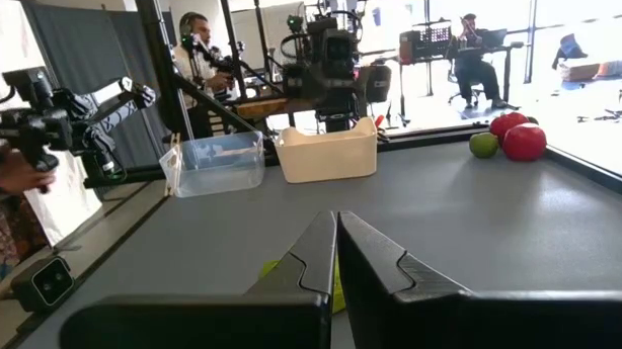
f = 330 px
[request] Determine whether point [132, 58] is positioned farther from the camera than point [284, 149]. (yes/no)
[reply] yes
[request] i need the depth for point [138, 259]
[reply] ~480 millimetres
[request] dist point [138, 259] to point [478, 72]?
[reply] ~3333 millimetres
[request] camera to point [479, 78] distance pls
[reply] ~3056 millimetres
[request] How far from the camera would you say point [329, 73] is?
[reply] ~540 millimetres
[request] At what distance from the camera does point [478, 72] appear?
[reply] ~3046 millimetres
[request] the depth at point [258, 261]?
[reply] ~428 millimetres
